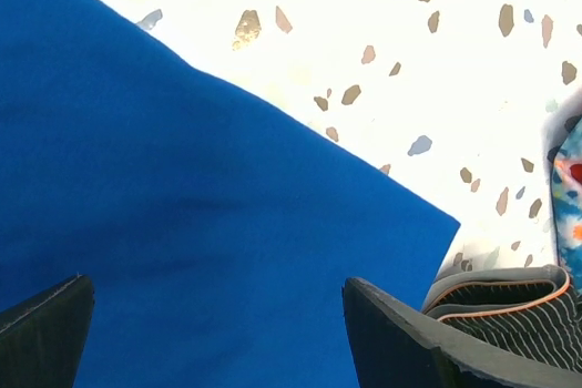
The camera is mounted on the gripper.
> If a hook dragged the pinstriped underwear at (528, 312) horizontally until it reached the nearer side edge of the picture, would it move right or left?
right
> If this photo were printed mirror-reversed across a two-page spread, which page would the cloth at (54, 147) be on, left or right?
right
> The pinstriped underwear at (528, 312) should sit in the middle of the final image. Trimming is not allowed, only adding canvas: which side, right or left?
right
